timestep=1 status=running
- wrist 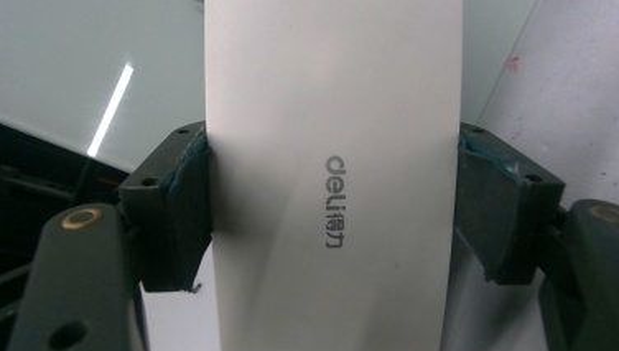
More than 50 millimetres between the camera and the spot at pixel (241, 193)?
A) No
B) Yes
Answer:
B
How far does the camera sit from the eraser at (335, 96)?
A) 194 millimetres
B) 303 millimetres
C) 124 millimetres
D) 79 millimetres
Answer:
D
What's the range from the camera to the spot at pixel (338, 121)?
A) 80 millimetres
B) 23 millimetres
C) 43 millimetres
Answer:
A
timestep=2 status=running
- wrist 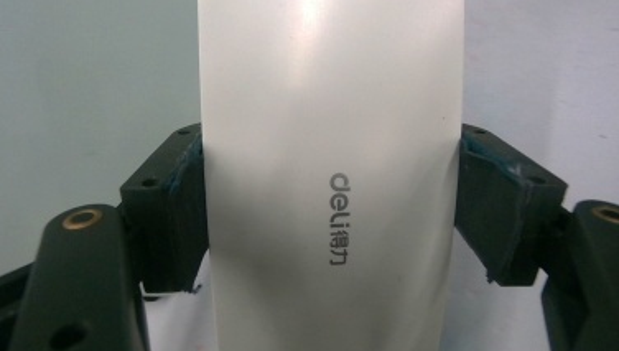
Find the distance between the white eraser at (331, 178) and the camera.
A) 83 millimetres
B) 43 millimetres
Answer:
A
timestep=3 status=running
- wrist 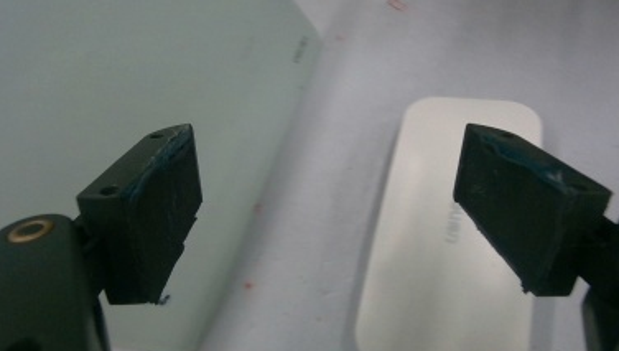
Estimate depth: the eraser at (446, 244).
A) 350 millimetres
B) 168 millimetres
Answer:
B
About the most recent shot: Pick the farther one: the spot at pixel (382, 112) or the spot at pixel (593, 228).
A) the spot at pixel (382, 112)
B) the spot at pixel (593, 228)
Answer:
A
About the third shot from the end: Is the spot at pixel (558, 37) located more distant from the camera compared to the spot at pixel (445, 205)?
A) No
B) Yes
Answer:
B
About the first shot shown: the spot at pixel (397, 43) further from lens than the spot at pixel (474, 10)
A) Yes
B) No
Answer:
B
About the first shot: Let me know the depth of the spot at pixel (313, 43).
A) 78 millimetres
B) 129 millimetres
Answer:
A
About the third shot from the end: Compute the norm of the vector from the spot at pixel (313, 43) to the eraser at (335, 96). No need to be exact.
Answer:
13 millimetres.
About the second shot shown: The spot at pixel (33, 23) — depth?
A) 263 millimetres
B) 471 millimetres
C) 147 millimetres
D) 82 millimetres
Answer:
A
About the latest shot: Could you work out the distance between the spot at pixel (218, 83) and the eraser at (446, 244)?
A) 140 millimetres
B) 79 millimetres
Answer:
A
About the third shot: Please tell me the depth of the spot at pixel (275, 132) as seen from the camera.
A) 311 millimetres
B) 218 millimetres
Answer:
B
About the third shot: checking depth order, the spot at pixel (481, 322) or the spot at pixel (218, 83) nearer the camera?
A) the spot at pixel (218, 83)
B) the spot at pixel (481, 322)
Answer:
B
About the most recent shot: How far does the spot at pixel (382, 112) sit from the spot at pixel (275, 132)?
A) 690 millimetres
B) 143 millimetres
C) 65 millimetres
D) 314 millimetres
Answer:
C
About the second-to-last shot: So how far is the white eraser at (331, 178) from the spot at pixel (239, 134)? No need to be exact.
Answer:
24 millimetres.
